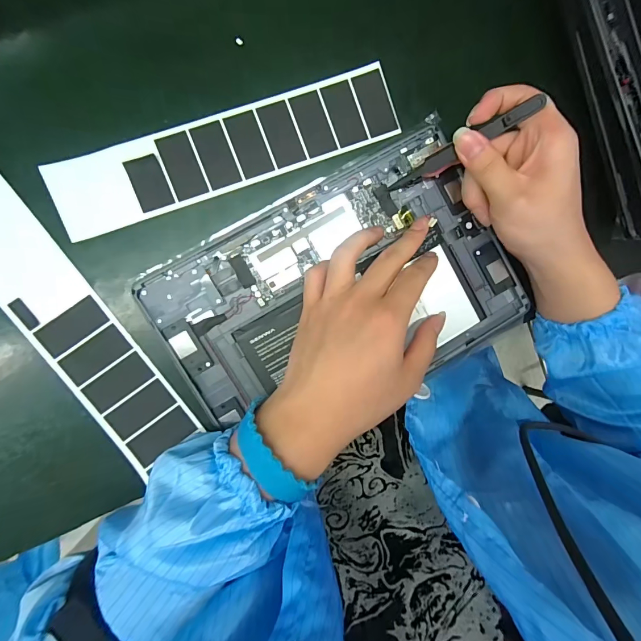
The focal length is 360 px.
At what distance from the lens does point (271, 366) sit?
0.280m

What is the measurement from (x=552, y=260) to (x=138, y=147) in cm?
31.5

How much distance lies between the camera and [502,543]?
0.173 meters

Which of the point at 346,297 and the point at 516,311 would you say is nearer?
the point at 346,297

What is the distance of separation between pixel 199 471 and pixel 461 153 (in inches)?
10.06

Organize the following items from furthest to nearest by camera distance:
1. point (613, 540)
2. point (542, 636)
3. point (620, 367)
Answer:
1. point (620, 367)
2. point (613, 540)
3. point (542, 636)

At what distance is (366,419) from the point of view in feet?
0.737

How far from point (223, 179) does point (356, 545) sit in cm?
27.8

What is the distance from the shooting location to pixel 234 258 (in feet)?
0.879

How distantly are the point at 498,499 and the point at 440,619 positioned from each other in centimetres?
7.2

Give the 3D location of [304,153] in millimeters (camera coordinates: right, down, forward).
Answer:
(-12, -136, 284)

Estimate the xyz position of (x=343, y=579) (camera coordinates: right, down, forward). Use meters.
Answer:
(0.015, 0.146, 0.224)

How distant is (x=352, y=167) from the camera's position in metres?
0.264

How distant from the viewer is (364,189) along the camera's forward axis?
0.266 meters

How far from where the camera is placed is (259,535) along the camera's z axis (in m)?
0.217

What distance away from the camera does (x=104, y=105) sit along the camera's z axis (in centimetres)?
27.9

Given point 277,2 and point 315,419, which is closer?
point 315,419

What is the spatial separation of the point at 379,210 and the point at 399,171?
0.110 feet

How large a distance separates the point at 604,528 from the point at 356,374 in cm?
14.1

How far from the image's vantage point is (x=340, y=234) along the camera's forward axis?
269 millimetres

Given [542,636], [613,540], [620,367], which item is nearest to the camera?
[542,636]

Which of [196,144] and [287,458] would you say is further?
[196,144]

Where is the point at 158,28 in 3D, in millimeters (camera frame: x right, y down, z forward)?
(-123, -225, 271)
